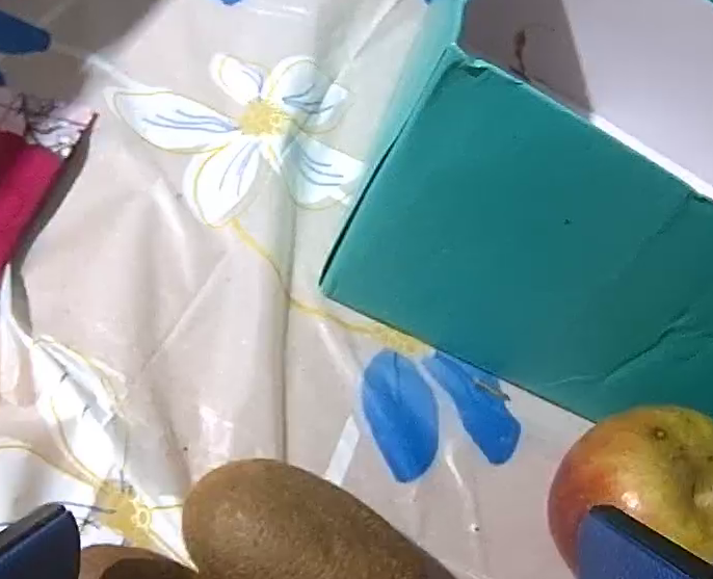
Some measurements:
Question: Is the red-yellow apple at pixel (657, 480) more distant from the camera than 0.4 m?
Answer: No

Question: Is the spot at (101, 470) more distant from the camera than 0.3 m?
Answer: No

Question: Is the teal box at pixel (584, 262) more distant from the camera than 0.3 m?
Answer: No

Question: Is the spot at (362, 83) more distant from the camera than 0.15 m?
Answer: Yes

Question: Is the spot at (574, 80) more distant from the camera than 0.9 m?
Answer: No

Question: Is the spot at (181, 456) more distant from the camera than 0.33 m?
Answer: No

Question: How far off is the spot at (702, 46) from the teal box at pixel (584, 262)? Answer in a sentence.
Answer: Between the teal box at pixel (584, 262) and the spot at (702, 46), the distance is 0.217 m.

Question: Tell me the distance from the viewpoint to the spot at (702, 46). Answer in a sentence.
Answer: From the viewpoint of this photo, the spot at (702, 46) is 0.369 m away.

